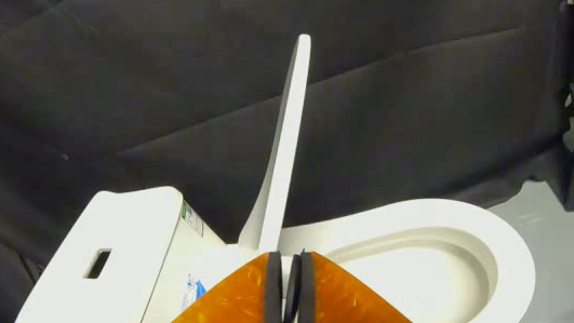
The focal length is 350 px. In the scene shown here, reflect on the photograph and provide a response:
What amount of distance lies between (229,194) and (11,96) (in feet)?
1.958

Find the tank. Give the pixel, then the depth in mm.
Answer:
(108,263), 412 mm

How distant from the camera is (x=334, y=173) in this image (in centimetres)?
84.1

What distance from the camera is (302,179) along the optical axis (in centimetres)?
84.0

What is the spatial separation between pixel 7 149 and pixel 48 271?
53.5 cm

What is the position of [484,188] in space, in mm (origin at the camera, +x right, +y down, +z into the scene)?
(585, 110, 941)

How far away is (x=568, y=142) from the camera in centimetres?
90.8

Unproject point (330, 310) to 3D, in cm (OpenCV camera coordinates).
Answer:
(1.3, 5.4, 10.2)

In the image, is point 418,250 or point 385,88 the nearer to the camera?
point 418,250

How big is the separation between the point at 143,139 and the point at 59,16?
0.357 metres

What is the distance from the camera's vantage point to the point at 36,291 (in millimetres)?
358

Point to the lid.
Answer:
[288,144]

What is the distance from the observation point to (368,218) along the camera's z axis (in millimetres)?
590

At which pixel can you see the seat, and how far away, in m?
[443, 252], 0.557 m

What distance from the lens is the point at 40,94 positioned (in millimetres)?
636

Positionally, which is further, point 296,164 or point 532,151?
point 532,151

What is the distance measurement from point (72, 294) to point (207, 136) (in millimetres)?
475

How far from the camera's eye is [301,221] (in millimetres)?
923

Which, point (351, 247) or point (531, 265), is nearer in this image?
point (531, 265)

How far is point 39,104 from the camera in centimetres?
64.8
